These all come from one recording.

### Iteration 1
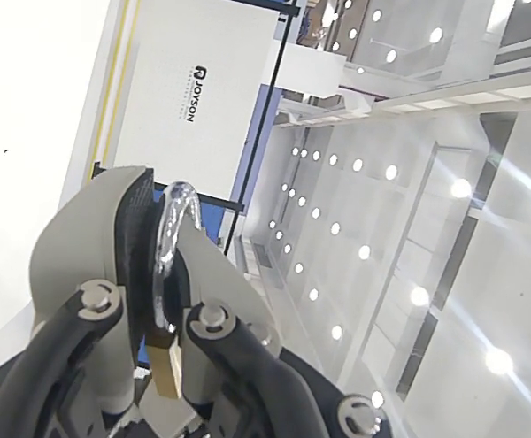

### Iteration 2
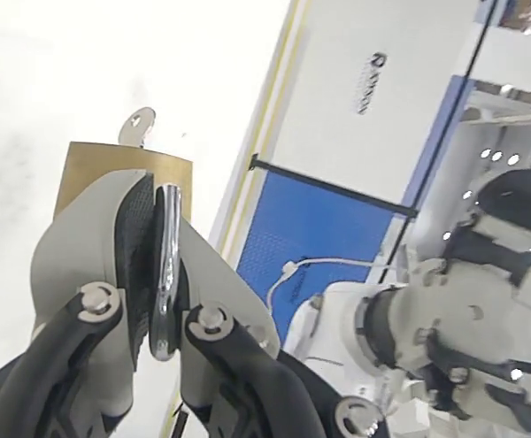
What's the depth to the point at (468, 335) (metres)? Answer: 0.27 m.
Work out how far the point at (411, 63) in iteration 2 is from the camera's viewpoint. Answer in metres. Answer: 3.10 m.
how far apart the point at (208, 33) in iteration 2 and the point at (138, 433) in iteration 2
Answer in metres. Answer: 3.63 m.
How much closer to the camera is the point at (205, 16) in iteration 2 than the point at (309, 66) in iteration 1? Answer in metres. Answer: 5.00 m.
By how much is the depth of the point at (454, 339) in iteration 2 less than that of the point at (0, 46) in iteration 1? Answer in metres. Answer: 0.06 m.
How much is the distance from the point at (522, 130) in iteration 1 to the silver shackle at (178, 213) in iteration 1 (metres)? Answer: 5.54 m.
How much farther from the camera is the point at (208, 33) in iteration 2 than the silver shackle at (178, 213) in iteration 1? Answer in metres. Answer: 0.29 m.
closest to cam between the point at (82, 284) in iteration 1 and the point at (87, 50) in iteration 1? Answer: The point at (82, 284) in iteration 1.
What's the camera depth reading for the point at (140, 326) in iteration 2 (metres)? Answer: 0.11 m.
